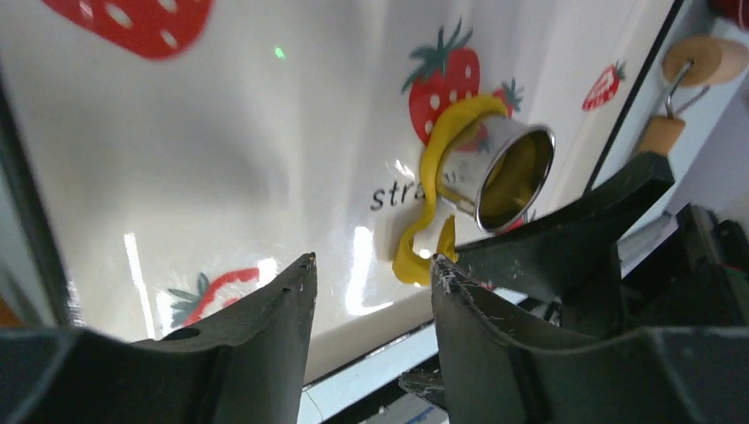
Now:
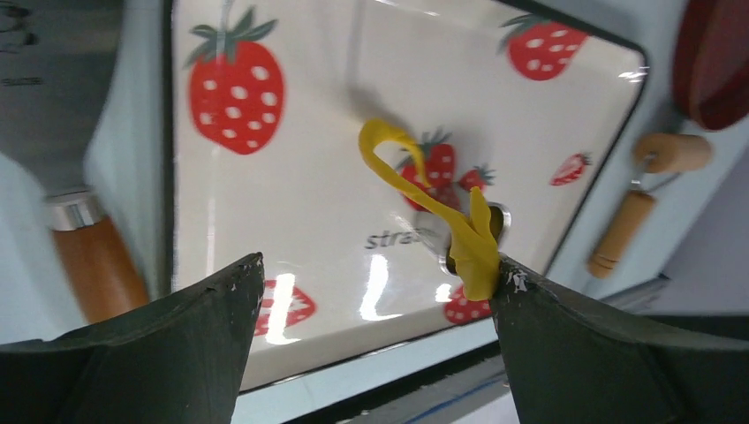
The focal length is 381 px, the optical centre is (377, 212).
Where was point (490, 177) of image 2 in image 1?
[519, 99]
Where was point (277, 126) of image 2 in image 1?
[211, 7]
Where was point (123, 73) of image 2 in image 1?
out of view
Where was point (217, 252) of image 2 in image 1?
[144, 237]
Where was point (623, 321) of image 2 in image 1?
on the gripper
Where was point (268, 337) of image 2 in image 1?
hidden
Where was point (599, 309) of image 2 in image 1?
on the gripper
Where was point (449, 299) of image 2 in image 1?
hidden
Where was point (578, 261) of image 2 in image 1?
hidden
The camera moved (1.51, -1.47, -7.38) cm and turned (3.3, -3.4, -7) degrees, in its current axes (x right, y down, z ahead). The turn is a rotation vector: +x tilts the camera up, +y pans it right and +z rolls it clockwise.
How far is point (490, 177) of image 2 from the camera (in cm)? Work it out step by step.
In image 1: (519, 99)
Lens distortion: small
With the camera's turn undone = (519, 99) rotated by (-3.3, 3.4, 7) degrees = (555, 140)
Parallax in x = 555 - 490 = 65 px
Pixels from centre = 555 - 377 = 178 px
Depth = (focal length * move right - pixels from centre * move ahead) / parallax = (381 * 1.51 - 178 * (-7.38)) / 65 = (575.31 - (-1313.64)) / 65 = 1888.95 / 65 = 29.1 cm
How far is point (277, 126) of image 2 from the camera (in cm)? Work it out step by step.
In image 1: (211, 7)
Lens distortion: small
With the camera's turn undone = (211, 7) rotated by (-3.3, 3.4, 7) degrees = (265, 22)
Parallax in y = 22 - 126 = -104 px
Pixels from centre = 22 - 212 = -190 px
Depth = (focal length * move down - pixels from centre * move ahead) / parallax = (381 * (-1.47) - (-190) * (-7.38)) / (-104) = (-560.07 - 1402.2) / (-104) = -1962.27 / (-104) = 18.9 cm
